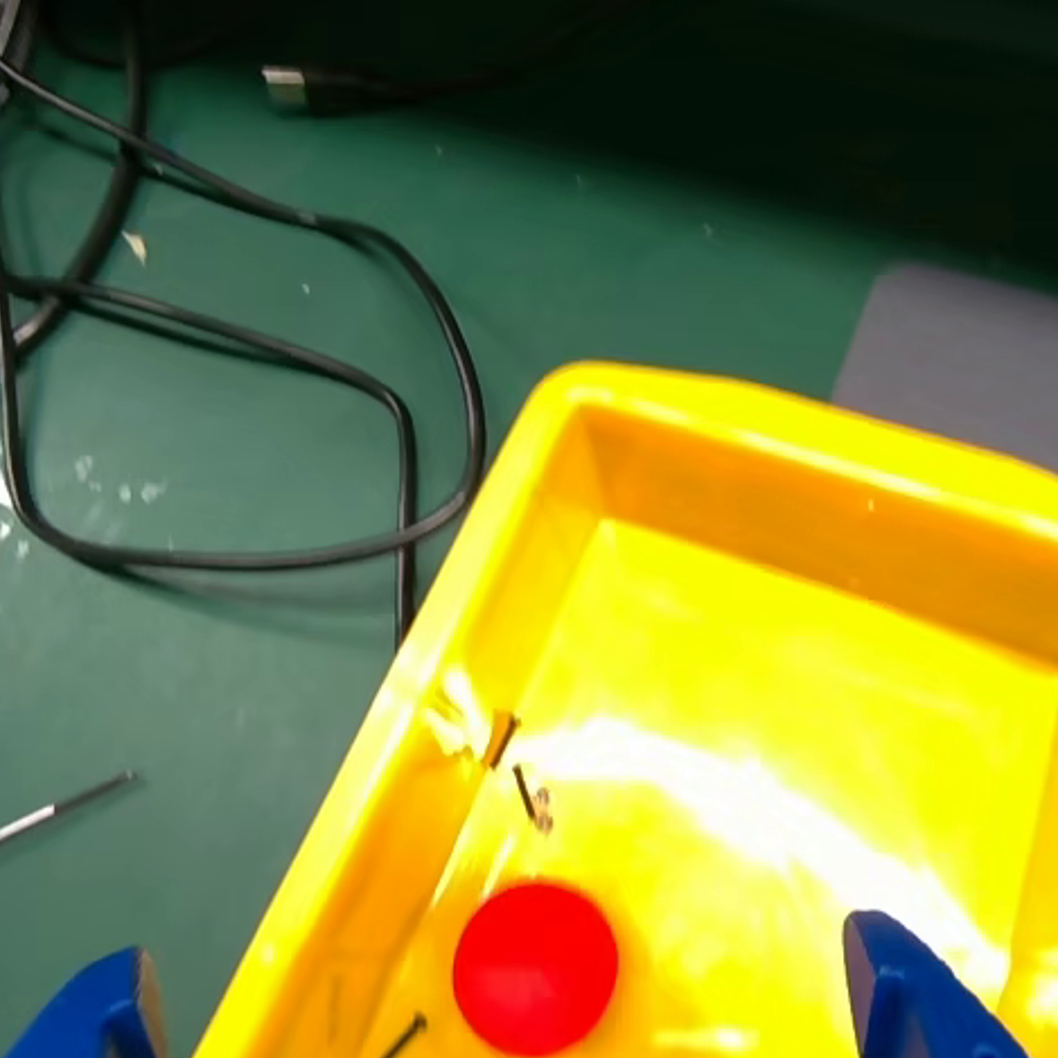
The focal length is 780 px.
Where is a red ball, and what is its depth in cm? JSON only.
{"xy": [538, 946], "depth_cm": 14.6}
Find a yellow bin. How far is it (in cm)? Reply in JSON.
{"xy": [824, 662], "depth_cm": 17.4}
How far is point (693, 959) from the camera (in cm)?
15.7
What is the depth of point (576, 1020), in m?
0.141
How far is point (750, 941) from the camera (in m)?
0.157
